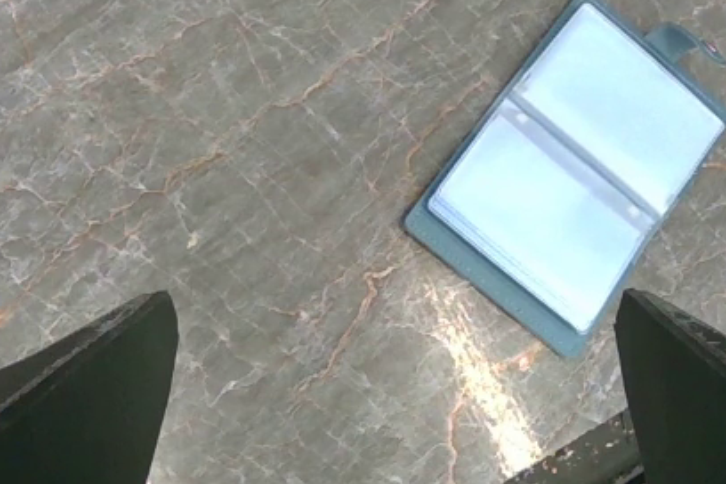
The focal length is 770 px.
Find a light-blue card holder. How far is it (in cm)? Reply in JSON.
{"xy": [541, 209], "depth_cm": 36.6}
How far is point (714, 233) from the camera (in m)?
0.395
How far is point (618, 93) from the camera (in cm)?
38.0
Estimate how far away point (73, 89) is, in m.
0.338
